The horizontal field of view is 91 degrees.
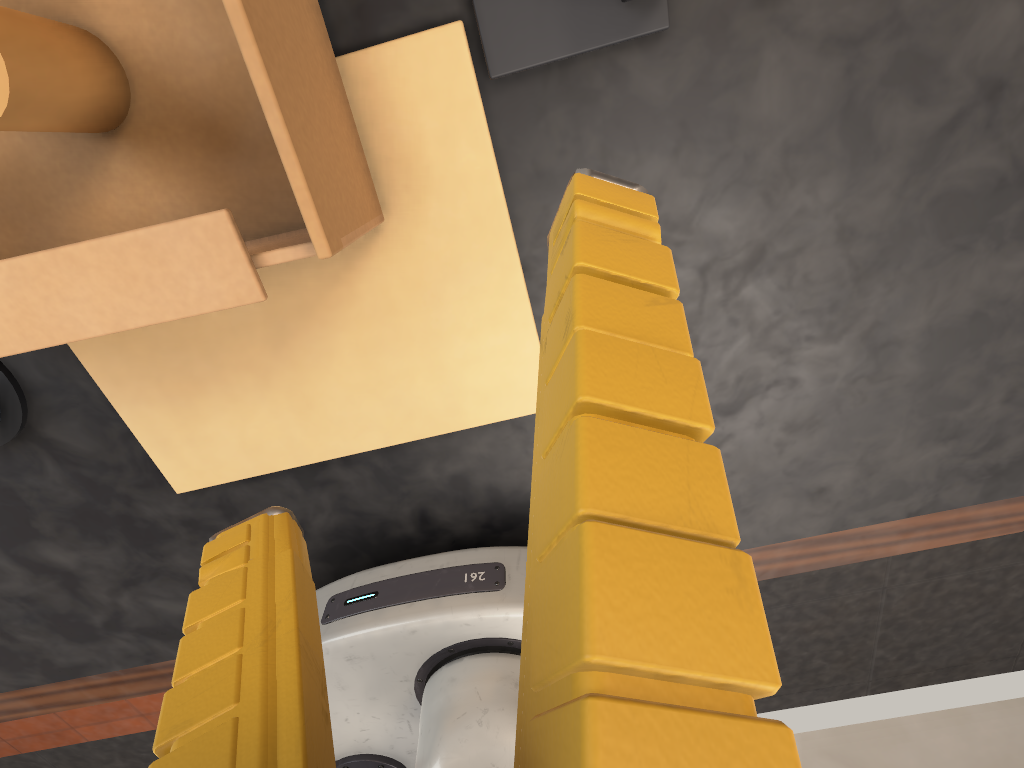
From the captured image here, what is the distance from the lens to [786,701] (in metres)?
2.014

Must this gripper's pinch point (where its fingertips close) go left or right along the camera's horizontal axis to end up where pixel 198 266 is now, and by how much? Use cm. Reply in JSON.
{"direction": "left", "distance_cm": 16.5}

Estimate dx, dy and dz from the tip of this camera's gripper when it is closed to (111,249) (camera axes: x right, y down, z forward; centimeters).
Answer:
(-20.8, -9.5, 12.5)

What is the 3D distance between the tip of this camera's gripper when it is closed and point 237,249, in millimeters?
213

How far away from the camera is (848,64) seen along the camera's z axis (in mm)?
344

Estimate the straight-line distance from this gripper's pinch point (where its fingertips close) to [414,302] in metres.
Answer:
0.293

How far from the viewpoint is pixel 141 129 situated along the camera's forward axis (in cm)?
33.6

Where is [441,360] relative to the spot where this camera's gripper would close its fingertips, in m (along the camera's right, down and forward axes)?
(-0.058, -0.045, 0.293)

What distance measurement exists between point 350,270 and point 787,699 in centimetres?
243.5

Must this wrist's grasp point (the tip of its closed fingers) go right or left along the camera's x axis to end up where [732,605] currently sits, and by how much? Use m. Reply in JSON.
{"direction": "right", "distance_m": 0.021}

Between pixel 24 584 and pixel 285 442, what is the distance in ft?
1.241

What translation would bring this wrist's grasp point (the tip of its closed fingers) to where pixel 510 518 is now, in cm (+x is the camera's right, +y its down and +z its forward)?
(0.1, 11.8, 39.1)

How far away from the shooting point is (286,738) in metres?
0.080

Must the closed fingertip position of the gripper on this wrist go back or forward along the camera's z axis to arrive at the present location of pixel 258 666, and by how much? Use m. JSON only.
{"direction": "back", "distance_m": 0.047}

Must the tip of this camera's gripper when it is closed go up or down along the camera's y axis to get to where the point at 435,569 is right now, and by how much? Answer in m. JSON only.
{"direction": "down", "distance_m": 0.157}

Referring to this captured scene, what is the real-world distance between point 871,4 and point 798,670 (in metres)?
2.249

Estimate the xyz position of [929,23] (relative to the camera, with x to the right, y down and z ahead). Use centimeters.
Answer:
(27.8, -24.0, 33.5)

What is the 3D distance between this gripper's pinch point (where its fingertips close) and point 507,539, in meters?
0.430

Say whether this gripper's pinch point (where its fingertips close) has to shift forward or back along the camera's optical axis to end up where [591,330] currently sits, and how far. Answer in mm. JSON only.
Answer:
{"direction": "back", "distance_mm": 75}

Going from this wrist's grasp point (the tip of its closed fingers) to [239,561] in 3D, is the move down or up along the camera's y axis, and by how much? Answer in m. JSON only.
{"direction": "down", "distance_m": 0.018}
